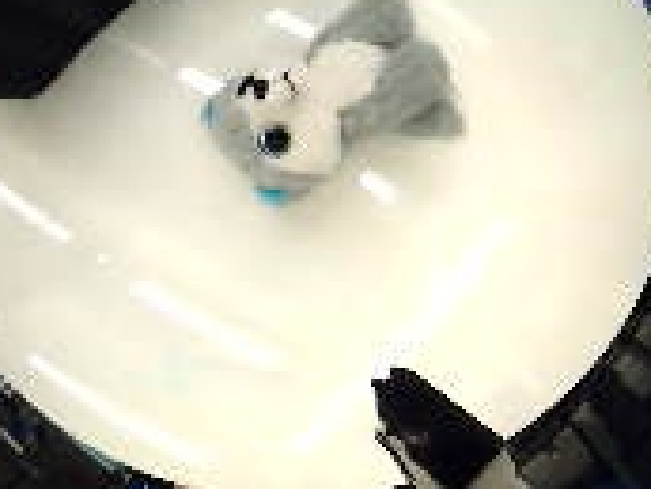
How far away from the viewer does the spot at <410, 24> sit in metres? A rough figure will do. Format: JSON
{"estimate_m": 0.13}
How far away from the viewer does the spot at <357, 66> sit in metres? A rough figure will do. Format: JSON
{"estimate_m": 0.14}
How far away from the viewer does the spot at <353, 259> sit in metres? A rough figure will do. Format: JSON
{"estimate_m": 0.22}
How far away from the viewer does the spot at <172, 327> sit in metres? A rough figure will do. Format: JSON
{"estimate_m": 0.22}
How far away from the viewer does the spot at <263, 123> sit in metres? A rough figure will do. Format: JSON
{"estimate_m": 0.14}
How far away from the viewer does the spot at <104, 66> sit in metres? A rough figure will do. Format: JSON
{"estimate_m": 0.17}
